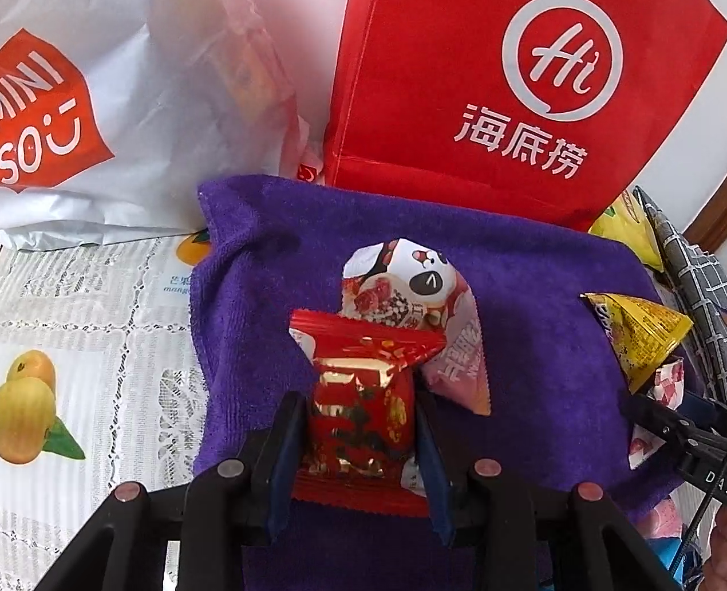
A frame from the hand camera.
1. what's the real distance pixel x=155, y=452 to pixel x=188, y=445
1.7 cm
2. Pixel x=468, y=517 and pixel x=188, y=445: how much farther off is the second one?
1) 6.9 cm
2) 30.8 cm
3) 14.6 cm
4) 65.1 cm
1
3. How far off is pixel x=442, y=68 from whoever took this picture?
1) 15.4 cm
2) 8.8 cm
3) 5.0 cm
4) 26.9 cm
1
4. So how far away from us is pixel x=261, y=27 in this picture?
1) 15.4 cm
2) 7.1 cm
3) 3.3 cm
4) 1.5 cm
1
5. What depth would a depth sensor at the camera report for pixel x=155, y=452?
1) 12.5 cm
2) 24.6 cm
1
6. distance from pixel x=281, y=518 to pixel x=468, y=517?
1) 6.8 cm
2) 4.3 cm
2
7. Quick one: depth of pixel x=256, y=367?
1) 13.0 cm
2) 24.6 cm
1
